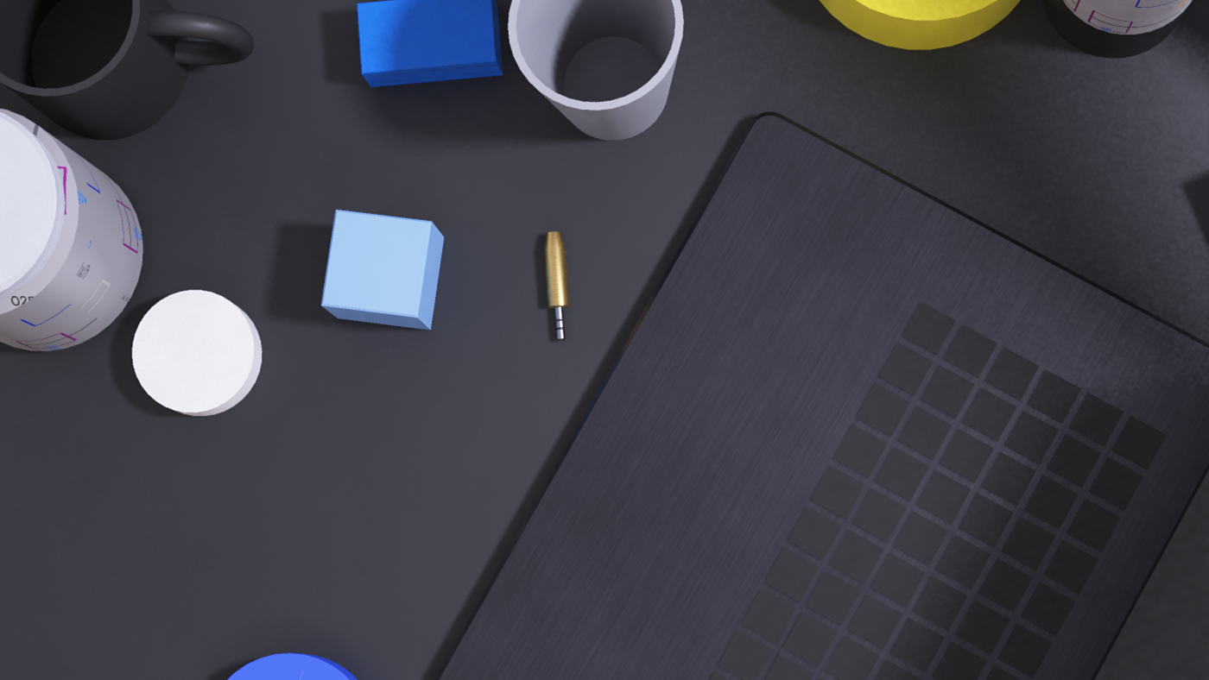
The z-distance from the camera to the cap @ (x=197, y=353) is 1026 mm.
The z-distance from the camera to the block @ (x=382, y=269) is 1001 mm.
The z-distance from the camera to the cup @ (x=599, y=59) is 1042 mm.
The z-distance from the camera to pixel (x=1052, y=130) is 1029 mm.
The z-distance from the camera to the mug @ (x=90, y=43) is 1058 mm.
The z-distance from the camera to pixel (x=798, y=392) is 1011 mm.
